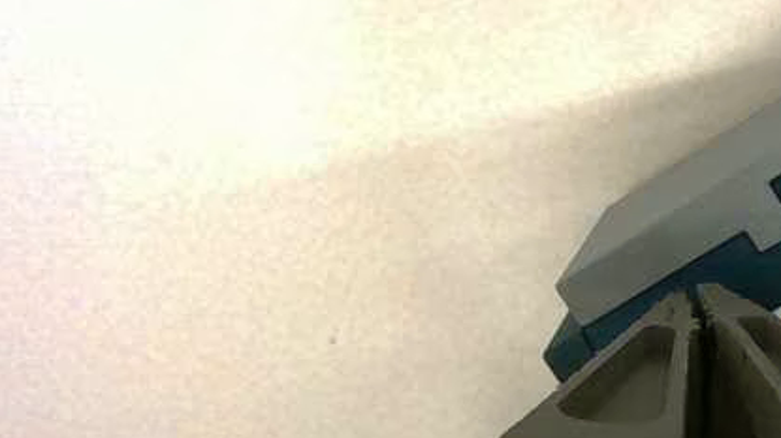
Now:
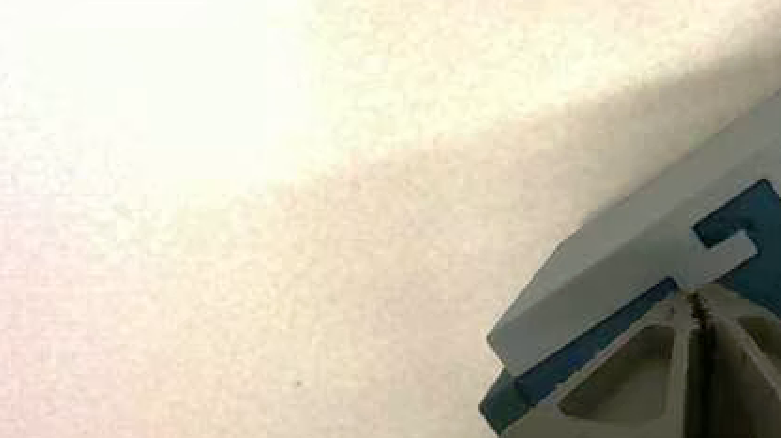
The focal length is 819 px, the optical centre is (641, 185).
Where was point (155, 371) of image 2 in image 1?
[187, 324]
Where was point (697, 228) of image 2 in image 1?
[773, 183]
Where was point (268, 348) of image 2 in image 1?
[303, 305]
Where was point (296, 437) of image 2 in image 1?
[327, 395]
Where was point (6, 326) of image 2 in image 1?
[38, 273]
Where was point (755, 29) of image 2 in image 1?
out of view
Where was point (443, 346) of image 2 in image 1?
[480, 309]
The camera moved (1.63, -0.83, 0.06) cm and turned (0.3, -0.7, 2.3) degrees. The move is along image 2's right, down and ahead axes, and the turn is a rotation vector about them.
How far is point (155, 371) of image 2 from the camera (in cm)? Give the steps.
Same point in image 1: (187, 324)
Lens distortion: small
With the camera's turn undone = (187, 324) rotated by (-0.3, 0.7, -2.3) degrees = (206, 345)
Shift in x = 206 − 155 = 51 px
Pixels from centre = 206 − 641 = -435 px
Depth = (focal length × move right − pixels from centre × move ahead) ÷ shift = (819 × 1.63 − (-435) × 0.06) ÷ 51 = (1334.97 − (-26.1)) ÷ 51 = 1361.07 ÷ 51 = 26.7 cm
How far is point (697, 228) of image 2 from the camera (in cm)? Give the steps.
Same point in image 1: (773, 183)
Lens distortion: small
With the camera's turn undone = (773, 183) rotated by (-0.3, 0.7, -2.3) degrees = (783, 182)
Shift in x = 783 − 697 = 86 px
Pixels from centre = 783 − 641 = 142 px
Depth = (focal length × move right − pixels from centre × move ahead) ÷ shift = (819 × 1.63 − 142 × 0.06) ÷ 86 = (1334.97 − 8.52) ÷ 86 = 1326.45 ÷ 86 = 15.4 cm
